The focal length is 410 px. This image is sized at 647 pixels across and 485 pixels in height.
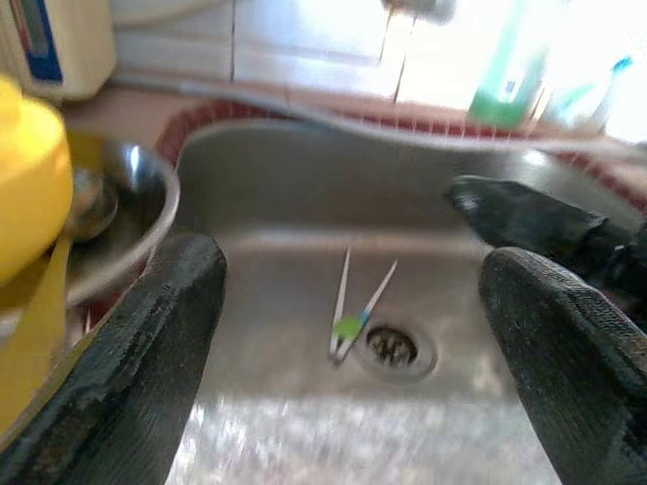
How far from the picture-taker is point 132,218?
0.659 feet

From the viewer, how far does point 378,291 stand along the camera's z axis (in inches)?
17.55

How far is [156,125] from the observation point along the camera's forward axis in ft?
1.058

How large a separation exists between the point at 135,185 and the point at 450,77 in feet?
1.349

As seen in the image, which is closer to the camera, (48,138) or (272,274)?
(48,138)

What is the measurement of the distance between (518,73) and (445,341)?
296mm

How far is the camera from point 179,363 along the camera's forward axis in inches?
2.88

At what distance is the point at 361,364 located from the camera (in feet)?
1.224

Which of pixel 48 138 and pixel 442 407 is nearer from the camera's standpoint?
pixel 48 138

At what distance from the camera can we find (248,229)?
43.4 cm

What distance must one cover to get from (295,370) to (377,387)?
7.4 centimetres

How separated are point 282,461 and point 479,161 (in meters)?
0.353

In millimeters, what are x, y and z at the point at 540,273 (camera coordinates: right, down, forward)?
(44, 7, 83)

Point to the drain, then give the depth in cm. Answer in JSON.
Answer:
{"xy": [393, 346], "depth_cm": 39.7}

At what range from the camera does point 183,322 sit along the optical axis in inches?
2.91

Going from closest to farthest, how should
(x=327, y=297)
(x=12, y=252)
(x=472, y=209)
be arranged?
1. (x=12, y=252)
2. (x=472, y=209)
3. (x=327, y=297)

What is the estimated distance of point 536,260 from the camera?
0.088 m

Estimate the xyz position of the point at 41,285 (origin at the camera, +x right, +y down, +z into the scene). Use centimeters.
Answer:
(-9.2, 1.5, 13.2)
